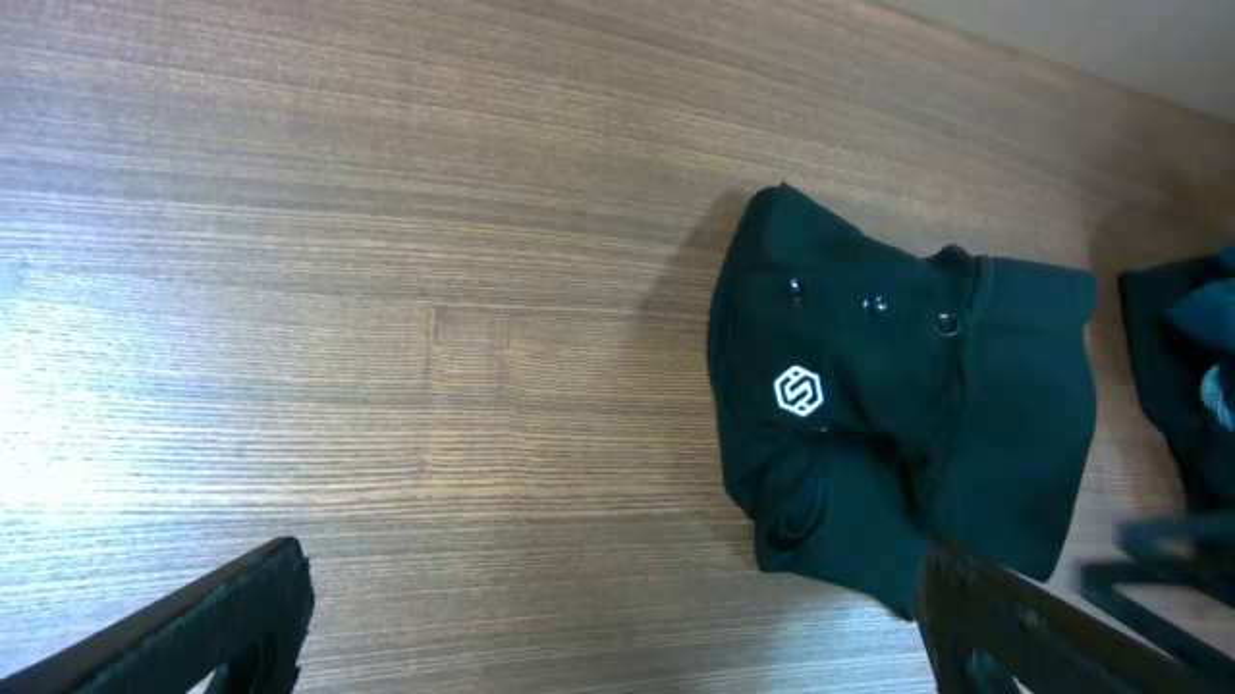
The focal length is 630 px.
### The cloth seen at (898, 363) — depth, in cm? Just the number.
30.9

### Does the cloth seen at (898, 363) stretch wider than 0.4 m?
No.

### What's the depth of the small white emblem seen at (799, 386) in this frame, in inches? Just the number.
12.4

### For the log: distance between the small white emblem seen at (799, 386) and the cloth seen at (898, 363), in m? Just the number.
0.049

